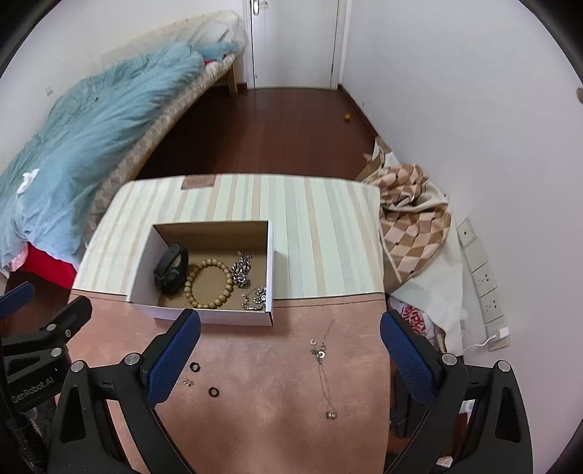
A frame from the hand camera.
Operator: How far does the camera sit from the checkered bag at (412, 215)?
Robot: 68.8 cm.
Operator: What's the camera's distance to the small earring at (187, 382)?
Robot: 23.3 cm.
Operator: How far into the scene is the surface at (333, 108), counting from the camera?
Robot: 161.7 cm.
